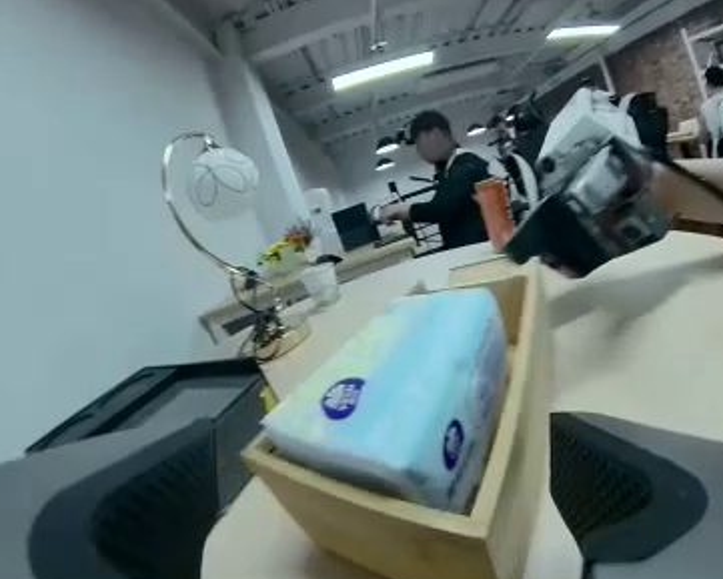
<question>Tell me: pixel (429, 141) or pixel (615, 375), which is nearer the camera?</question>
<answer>pixel (615, 375)</answer>
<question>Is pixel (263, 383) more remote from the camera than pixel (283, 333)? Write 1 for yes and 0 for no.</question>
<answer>0</answer>
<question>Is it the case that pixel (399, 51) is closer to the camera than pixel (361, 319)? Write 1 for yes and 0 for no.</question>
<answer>0</answer>
